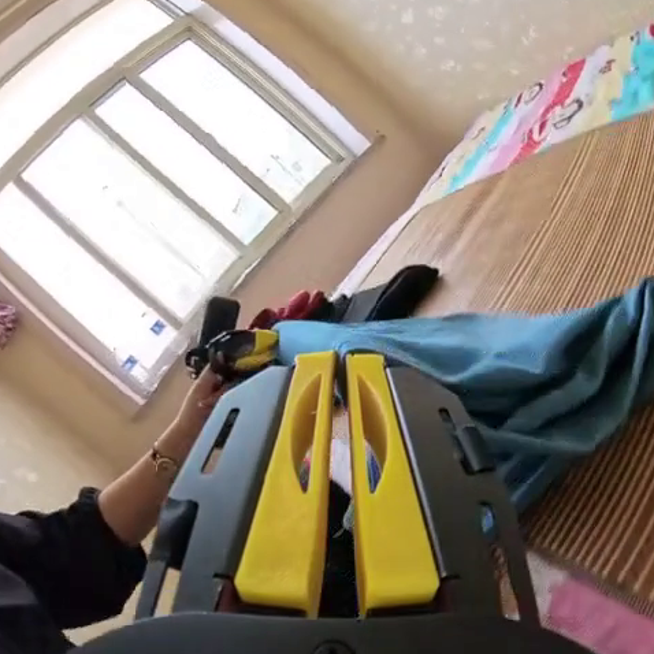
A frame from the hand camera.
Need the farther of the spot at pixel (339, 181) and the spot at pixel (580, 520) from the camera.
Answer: The spot at pixel (339, 181).
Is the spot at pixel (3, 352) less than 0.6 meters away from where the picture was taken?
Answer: No.
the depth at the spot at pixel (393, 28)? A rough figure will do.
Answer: 1.6 meters.
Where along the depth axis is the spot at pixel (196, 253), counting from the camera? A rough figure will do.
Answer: 1.9 meters.
